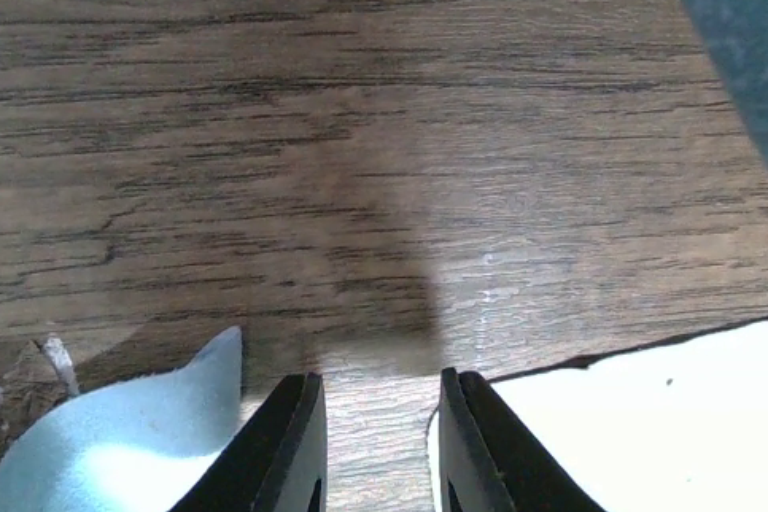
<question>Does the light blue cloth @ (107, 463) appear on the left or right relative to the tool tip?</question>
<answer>left</answer>
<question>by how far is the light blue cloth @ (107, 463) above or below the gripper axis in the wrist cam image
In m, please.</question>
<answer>0.007 down</answer>
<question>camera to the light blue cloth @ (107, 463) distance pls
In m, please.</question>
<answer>0.094</answer>
